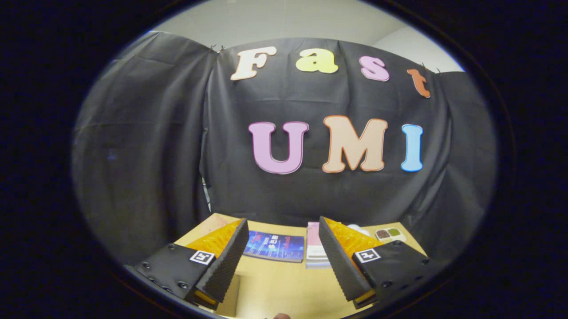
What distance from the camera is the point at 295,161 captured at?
2.445ft

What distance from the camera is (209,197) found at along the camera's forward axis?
2.759ft

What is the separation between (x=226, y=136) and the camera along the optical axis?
770mm

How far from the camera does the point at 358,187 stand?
28.28 inches

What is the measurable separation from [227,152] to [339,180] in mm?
643

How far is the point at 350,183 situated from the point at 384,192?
238 mm

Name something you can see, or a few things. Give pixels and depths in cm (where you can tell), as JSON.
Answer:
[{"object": "light wooden table", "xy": [284, 283]}, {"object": "blue book", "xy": [275, 246], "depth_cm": 50.2}]

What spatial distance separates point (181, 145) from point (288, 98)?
0.651 metres

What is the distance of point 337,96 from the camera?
0.643 m

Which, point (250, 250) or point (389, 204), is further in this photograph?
point (389, 204)

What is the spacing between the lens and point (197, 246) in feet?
0.244

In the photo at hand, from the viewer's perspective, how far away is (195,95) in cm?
64.1

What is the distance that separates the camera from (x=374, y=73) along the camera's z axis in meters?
0.572

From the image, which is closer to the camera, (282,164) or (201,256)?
(201,256)

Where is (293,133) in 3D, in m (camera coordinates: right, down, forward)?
(0.030, -0.182, 0.716)

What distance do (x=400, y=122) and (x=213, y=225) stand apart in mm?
1113

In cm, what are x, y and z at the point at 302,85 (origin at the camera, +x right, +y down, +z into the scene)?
(7.9, -48.5, 66.1)

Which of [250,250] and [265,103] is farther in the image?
[265,103]
